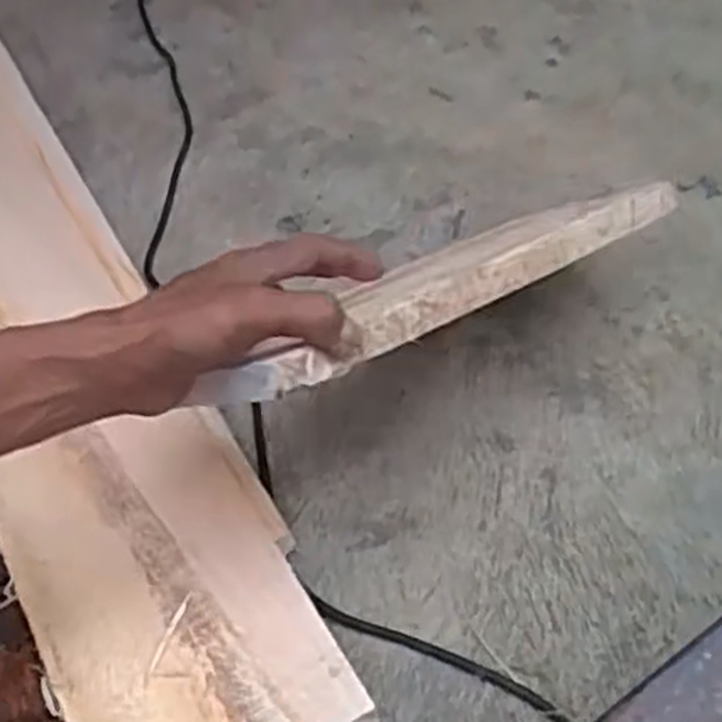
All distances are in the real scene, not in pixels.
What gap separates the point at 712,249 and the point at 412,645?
1.265 feet

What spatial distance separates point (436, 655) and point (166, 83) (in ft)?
2.13

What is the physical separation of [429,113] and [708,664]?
696 millimetres

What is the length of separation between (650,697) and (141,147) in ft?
2.42

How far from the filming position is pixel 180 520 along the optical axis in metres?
0.59

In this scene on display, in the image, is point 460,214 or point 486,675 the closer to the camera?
point 486,675

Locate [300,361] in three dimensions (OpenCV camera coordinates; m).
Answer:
(-0.029, 0.000, 0.456)

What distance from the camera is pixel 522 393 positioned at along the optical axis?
654 millimetres

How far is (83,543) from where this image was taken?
58.6 centimetres

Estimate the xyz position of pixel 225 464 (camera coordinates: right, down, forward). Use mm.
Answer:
(-88, 68, 622)

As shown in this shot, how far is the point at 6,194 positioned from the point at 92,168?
4.99 inches

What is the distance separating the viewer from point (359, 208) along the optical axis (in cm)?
83.1

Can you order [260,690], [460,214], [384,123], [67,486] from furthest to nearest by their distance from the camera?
[384,123], [460,214], [67,486], [260,690]

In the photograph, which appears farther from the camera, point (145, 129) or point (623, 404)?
point (145, 129)

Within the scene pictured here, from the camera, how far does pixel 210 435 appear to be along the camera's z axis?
64.1cm

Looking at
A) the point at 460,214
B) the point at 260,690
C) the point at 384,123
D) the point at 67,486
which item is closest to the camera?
the point at 260,690

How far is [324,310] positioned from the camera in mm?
443

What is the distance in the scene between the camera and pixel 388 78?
936 millimetres

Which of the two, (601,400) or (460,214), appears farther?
(460,214)

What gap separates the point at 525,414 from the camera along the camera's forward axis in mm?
639

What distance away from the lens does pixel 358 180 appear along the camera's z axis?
2.781ft

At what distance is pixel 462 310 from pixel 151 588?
244mm

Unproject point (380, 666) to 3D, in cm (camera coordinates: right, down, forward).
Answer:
(1.1, 17.9, 55.6)
